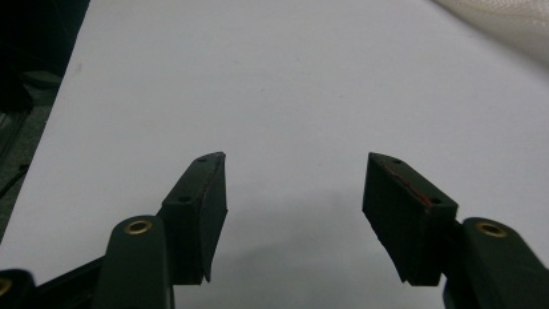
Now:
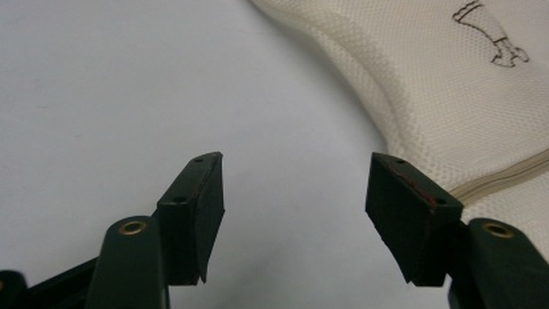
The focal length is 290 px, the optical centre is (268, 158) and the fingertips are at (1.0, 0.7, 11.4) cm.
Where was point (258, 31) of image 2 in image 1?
[468, 35]
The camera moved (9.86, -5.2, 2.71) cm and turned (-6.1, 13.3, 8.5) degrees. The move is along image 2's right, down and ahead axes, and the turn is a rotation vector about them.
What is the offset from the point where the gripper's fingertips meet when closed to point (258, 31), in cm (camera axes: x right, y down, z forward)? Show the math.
Match in image 1: (468, 35)
Lens distortion: small
Corrected for the turn = (468, 35) rotated by (6.1, -13.3, -8.5) degrees = (369, -9)
Parallax in x = 369 - 258 = 111 px
Pixels from centre = 369 - 268 = 101 px
Depth = (focal length × move right - pixels from centre × move ahead) / parallax = (290 × 9.86 - 101 × 2.71) / 111 = (2859.4 - 273.71) / 111 = 2585.69 / 111 = 23.3 cm
Right of the camera = (x - centre x) × depth / focal length = (258 - 268) × 23.3 / 290 = -0.8 cm
Down from the camera = (y - centre y) × depth / focal length = (31 - 158) × 23.3 / 290 = -10.2 cm
Offset = (right, down, depth) - fingertips = (-0.8, -10.2, 23.3) - (1.0, 0.7, 11.4) = (-1.8, -10.9, 11.9) cm
Is that point where the fingertips would close? no
